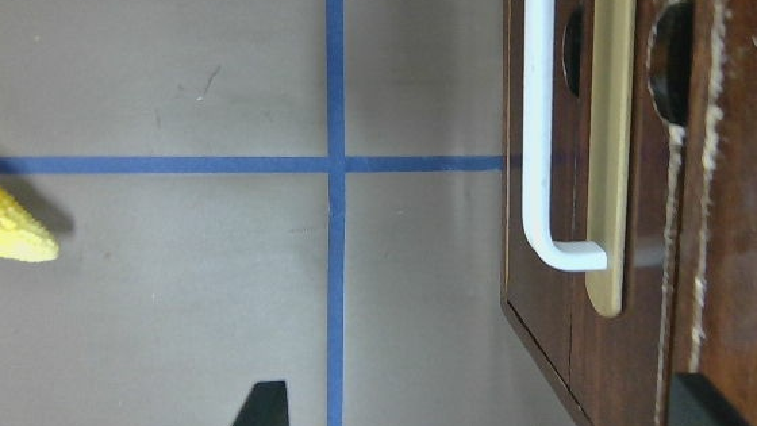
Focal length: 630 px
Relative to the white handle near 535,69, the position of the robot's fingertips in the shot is lower.
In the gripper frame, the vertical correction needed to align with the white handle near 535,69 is 84 mm up.
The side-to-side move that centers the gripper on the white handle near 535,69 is 27 mm right.
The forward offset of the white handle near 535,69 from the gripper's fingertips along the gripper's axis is 79 mm.
